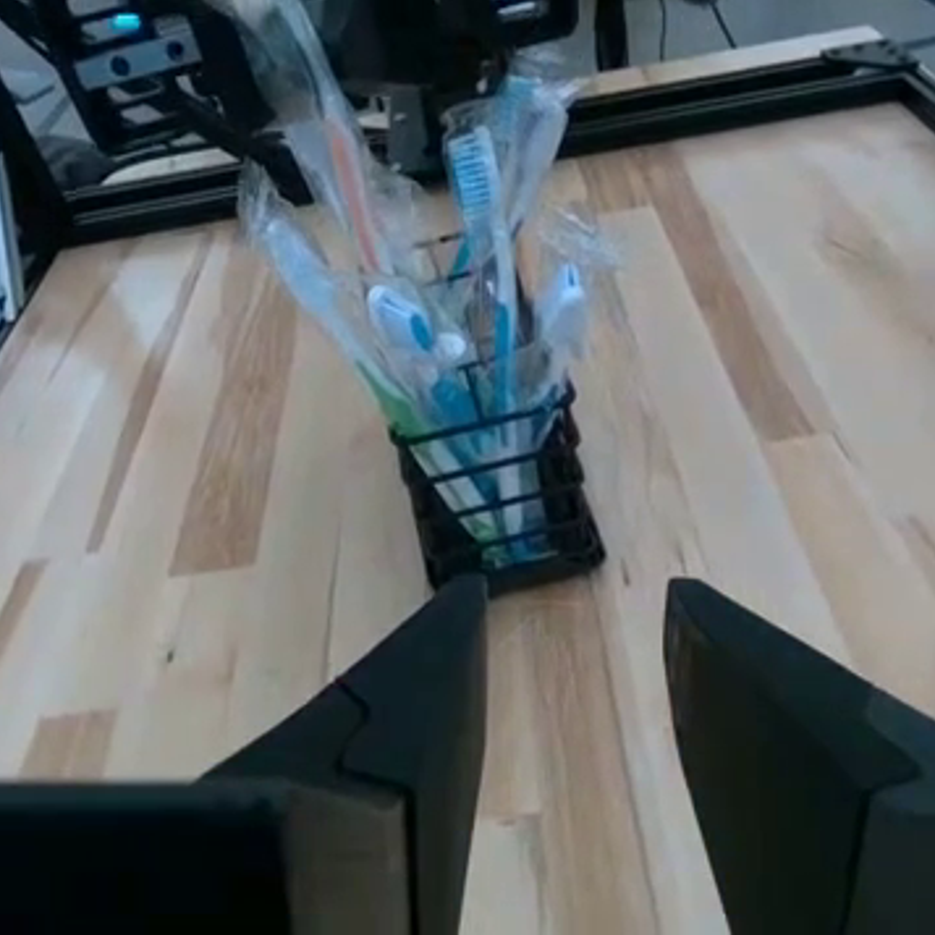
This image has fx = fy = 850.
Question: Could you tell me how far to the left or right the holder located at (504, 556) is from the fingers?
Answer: About 0.7 centimetres to the left, I think.

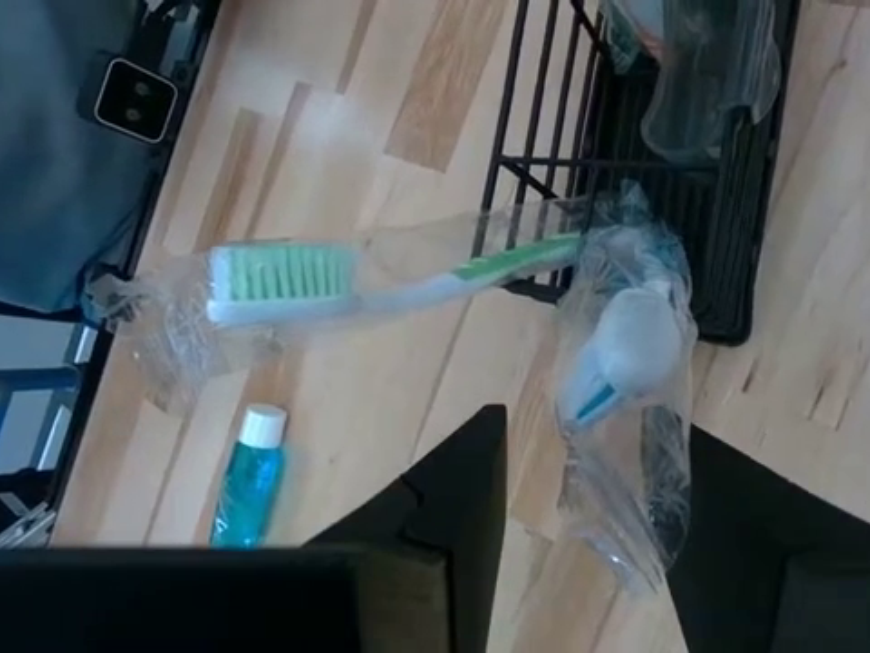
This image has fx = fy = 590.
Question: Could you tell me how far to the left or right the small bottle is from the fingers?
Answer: About 16.2 centimetres to the left, I think.

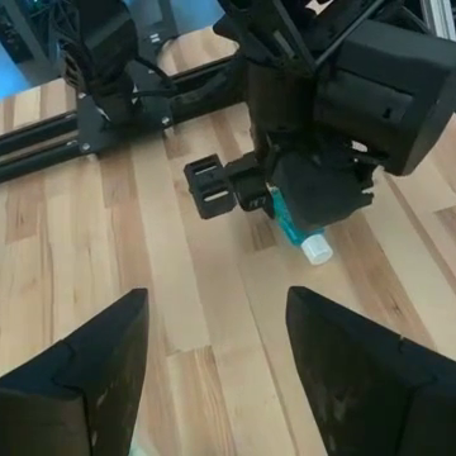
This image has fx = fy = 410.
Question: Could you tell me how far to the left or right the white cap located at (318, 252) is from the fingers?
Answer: About 11.3 centimetres to the right, I think.

